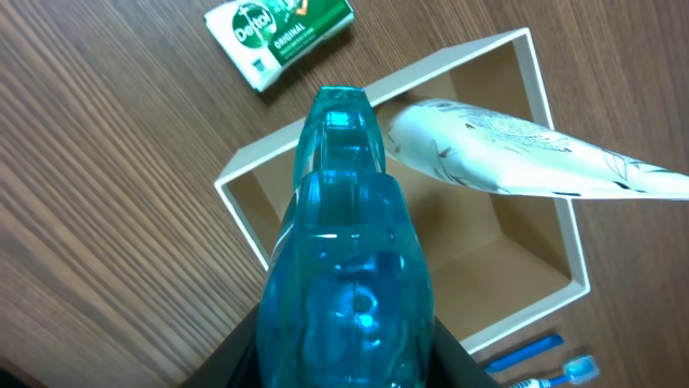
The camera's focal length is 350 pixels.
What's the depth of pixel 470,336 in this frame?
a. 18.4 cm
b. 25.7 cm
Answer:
b
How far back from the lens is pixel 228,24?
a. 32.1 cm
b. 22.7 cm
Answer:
b
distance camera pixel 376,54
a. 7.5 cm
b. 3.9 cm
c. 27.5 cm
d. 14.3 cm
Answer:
c
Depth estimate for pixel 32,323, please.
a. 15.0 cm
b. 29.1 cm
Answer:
b
